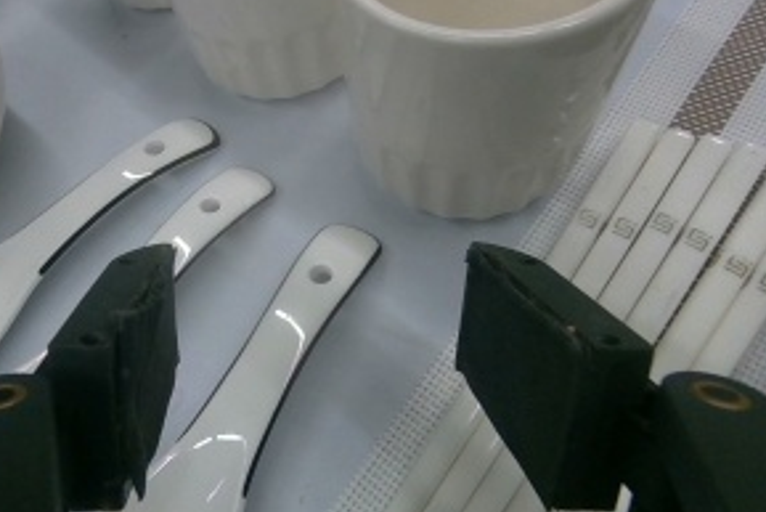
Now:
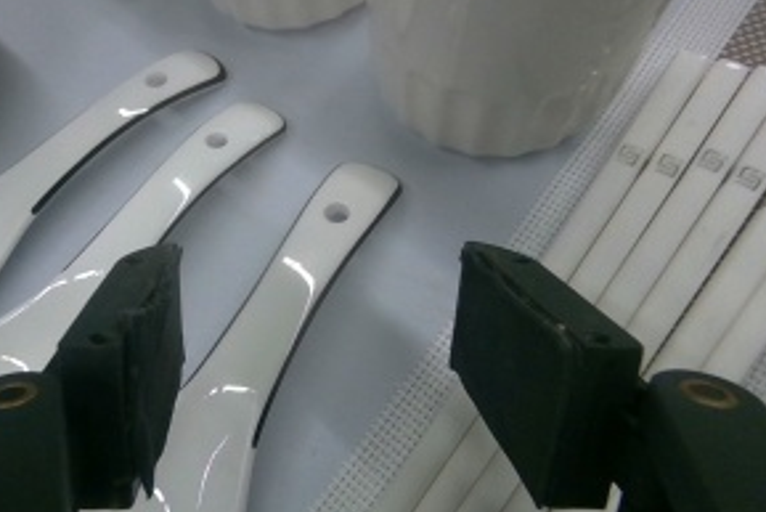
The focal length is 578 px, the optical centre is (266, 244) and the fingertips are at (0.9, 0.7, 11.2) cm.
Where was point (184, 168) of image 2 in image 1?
[182, 228]
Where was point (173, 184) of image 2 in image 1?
[174, 242]
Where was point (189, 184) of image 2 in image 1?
[188, 242]
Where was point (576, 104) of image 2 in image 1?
[539, 171]
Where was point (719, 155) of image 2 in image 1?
[670, 218]
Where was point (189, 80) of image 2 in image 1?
[186, 148]
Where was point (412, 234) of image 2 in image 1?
[393, 292]
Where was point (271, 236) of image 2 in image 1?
[262, 293]
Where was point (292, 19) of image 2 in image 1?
[280, 91]
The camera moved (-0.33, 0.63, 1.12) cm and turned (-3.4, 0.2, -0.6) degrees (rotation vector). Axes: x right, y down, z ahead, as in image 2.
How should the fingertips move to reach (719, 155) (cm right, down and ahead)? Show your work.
In image 1: (670, 218)
Lens distortion: small
With the camera's turn undone = (670, 218) rotated by (3.4, -0.2, 0.6) degrees = (669, 188)
Shift in x = 669 - 719 = -50 px
Pixels from centre = 669 - 266 = 403 px
Depth = (focal length × move right - pixels from centre × move ahead) / shift = (578 × (-0.33) - 403 × 1.12) / (-50) = (-190.74 - 451.36) / (-50) = -642.1 / (-50) = 12.8 cm
Right of the camera = (x - centre x) × depth / focal length = (719 - 266) × 12.8 / 578 = 10.0 cm
Down from the camera = (y - centre y) × depth / focal length = (155 - 244) × 12.8 / 578 = -2.0 cm
Offset = (right, down, depth) - fingertips = (10.0, -2.0, 12.8) - (0.9, 0.7, 11.2) = (9.1, -2.7, 1.6) cm
If I closed now, would that point be between the fingertips? no
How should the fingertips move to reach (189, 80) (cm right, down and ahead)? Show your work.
In image 1: (186, 148)
Lens distortion: small
With the camera's turn undone = (186, 148) rotated by (3.4, -0.2, 0.6) degrees = (184, 111)
Shift in y = 111 - 80 = 31 px
Pixels from centre = 111 - 244 = -133 px
Depth = (focal length × move down - pixels from centre × move ahead) / shift = (578 × 0.63 - (-133) × 1.12) / 31 = (364.14 - (-148.96)) / 31 = 513.1 / 31 = 16.6 cm
Right of the camera = (x - centre x) × depth / focal length = (189 - 266) × 16.6 / 578 = -2.2 cm
Down from the camera = (y - centre y) × depth / focal length = (80 - 244) × 16.6 / 578 = -4.7 cm
Offset = (right, down, depth) - fingertips = (-2.2, -4.7, 16.6) - (0.9, 0.7, 11.2) = (-3.1, -5.4, 5.4) cm
If I closed now, would that point be between the fingertips? no
